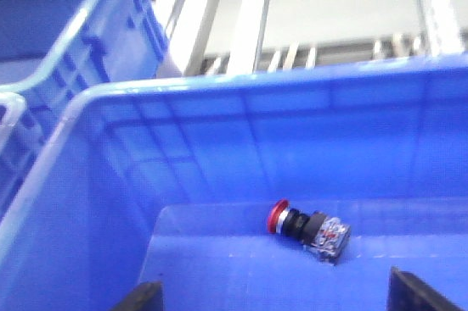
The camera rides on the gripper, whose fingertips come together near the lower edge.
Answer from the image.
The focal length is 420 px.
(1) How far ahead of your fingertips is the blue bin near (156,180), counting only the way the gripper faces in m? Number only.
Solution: 0.311
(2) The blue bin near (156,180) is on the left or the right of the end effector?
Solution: left
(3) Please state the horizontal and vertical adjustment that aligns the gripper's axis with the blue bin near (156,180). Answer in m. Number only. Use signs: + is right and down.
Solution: [-0.119, 0.068]
